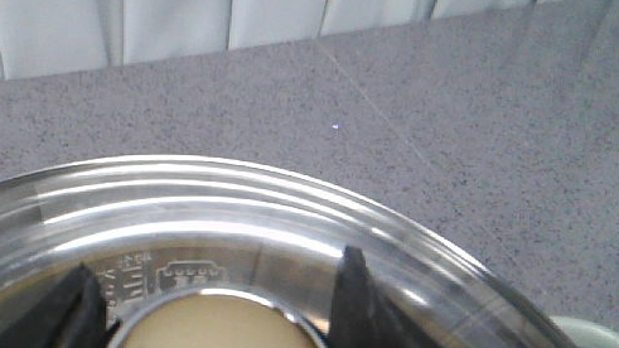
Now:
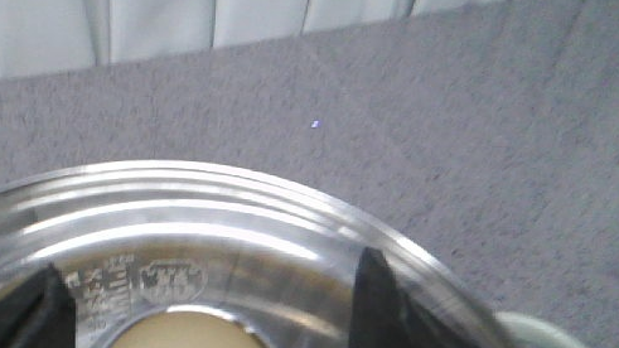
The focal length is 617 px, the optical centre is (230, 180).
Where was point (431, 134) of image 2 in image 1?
[457, 138]
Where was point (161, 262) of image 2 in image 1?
[179, 262]
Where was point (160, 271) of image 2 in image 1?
[178, 272]
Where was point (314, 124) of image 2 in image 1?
[334, 127]
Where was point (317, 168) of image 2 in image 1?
[338, 171]
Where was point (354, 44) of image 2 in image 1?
[374, 47]
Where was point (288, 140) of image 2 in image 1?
[307, 143]
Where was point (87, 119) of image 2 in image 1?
[99, 119]
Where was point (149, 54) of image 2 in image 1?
[163, 56]
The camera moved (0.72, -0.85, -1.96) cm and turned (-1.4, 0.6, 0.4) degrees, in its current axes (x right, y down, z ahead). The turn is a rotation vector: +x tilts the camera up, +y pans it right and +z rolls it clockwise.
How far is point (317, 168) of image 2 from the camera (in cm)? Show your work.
Match in image 1: (338, 171)
Lens distortion: small
Corrected for the turn = (338, 171) rotated by (1.4, -0.6, -0.4) degrees = (331, 155)
Shift in x = 331 - 317 = 14 px
Pixels from centre = 331 - 230 = 101 px
Depth = (focal length * move right - pixels from centre * move ahead) / shift = (617 * 0.72 - 101 * (-1.96)) / 14 = (444.24 - (-197.96)) / 14 = 642.2 / 14 = 45.9 cm
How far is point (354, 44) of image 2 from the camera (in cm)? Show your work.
Match in image 1: (374, 47)
Lens distortion: small
Corrected for the turn = (374, 47) rotated by (1.4, -0.6, -0.4) degrees = (367, 30)
Shift in y = 30 - 44 = -14 px
Pixels from centre = 30 - 180 = -150 px
Depth = (focal length * move down - pixels from centre * move ahead) / shift = (617 * (-0.85) - (-150) * (-1.96)) / (-14) = (-524.45 - 294) / (-14) = -818.45 / (-14) = 58.5 cm
